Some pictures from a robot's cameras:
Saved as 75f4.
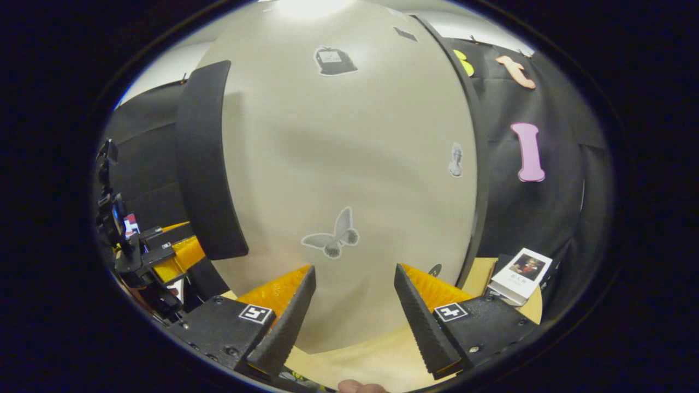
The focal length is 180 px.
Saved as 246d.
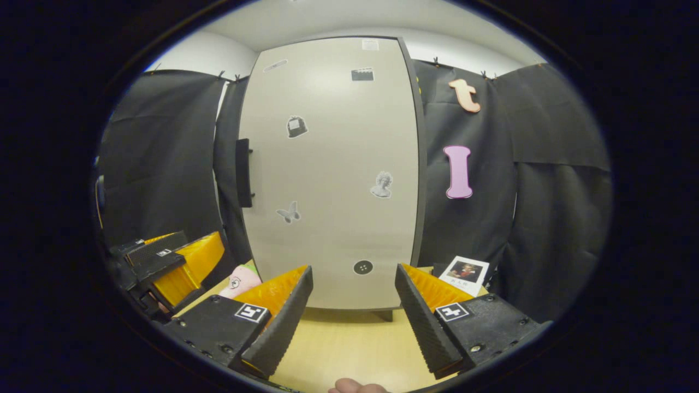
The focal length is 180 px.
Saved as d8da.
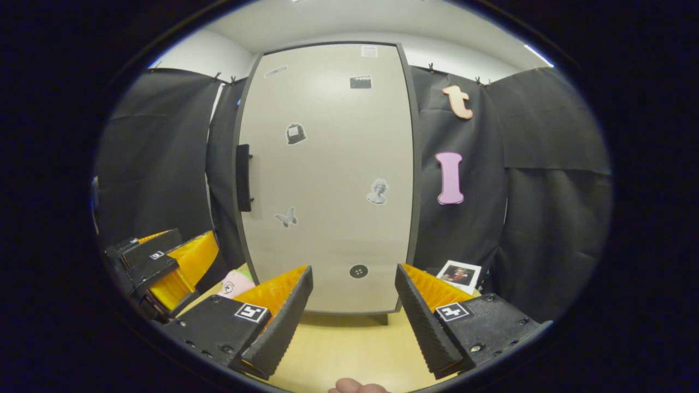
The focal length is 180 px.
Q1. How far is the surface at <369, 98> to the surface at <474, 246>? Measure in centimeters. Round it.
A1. 127

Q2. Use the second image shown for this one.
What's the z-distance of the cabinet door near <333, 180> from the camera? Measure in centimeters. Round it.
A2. 32

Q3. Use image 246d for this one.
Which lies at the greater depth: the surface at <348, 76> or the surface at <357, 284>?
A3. surface at <357, 284>

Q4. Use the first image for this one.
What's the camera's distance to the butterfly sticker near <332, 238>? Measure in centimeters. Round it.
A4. 14

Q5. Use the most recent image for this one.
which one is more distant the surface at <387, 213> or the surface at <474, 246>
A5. surface at <474, 246>

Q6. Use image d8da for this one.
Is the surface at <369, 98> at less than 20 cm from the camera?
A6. No

